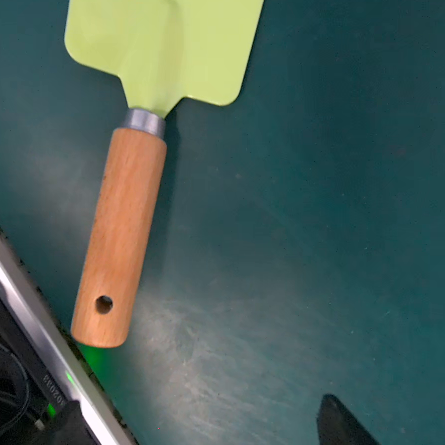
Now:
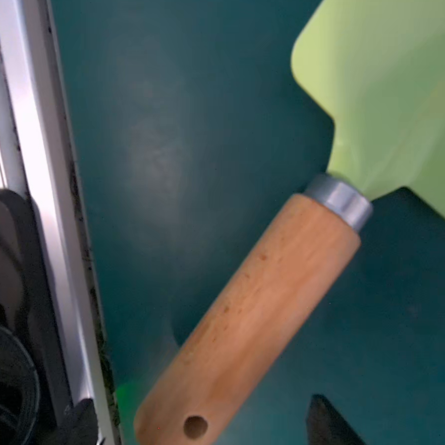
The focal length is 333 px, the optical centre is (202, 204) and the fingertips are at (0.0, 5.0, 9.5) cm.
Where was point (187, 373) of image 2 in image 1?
[87, 275]
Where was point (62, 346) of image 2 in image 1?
[29, 339]
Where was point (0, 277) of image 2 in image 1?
out of view
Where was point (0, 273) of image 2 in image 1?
out of view
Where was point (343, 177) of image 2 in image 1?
[137, 106]
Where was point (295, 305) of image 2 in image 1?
[132, 194]
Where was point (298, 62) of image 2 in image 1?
[73, 50]
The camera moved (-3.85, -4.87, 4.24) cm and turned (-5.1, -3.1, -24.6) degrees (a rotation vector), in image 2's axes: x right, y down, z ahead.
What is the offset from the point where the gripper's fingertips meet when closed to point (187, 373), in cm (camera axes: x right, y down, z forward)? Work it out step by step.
Same point in image 1: (87, 275)
Lens distortion: small
Corrected for the turn = (87, 275) rotated by (5.1, 3.1, 24.6) degrees = (95, 196)
Shift in y = 196 - 373 = -177 px
Pixels from centre = 196 - 204 = -8 px
Depth = (focal length * move down - pixels from centre * move ahead) / shift = (333 * (-4.87) - (-8) * 4.24) / (-177) = (-1621.71 - (-33.92)) / (-177) = -1587.79 / (-177) = 9.0 cm
Right of the camera ~ -0.4 cm
Down from the camera ~ 4.3 cm
From the fingertips = (right, down, depth) - fingertips = (-0.4, 4.3, 9.0) - (0.0, 5.0, 9.5) = (-0.4, -0.7, -0.5) cm
Between the fingers? yes
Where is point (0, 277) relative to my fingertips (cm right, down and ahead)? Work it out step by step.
Same point in image 1: out of view, so can't triangulate
Estimated depth ~ 11.4 cm
Right of the camera ~ -6.9 cm
Down from the camera ~ 2.3 cm
From the fingertips = (right, down, depth) - fingertips = (-6.9, 2.3, 11.4) - (0.0, 5.0, 9.5) = (-6.9, -2.7, 1.9) cm
Between the fingers? no
